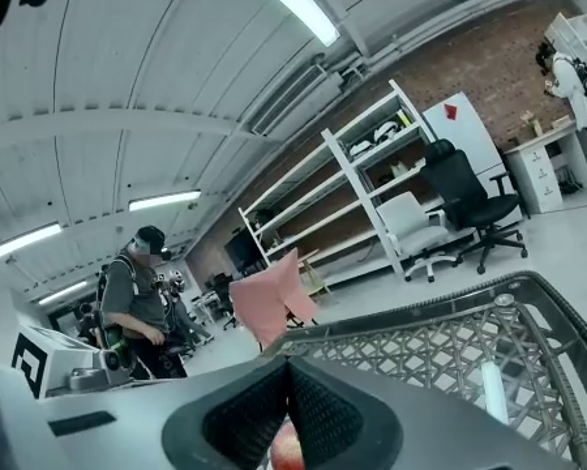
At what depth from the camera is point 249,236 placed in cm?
393.7

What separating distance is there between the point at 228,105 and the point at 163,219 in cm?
288.2

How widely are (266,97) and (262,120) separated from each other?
330 mm

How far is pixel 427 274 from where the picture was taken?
5.836 feet

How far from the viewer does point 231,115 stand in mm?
2470

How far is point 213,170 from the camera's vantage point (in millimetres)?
3377

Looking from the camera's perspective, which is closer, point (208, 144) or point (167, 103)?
point (167, 103)

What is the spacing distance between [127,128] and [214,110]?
3.595 feet

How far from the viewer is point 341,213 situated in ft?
8.42

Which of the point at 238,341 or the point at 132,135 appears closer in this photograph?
the point at 132,135

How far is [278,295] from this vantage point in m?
1.38

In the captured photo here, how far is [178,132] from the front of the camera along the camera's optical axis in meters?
2.19

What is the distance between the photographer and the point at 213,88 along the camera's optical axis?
1.89m

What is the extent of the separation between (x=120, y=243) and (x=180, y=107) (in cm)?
342.5

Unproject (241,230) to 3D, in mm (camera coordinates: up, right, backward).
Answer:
(105, -1064, -4006)

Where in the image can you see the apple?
[286,453]

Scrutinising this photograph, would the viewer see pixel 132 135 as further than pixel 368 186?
No

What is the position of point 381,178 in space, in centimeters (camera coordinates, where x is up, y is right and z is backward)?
(72.8, 109.9, -235.6)
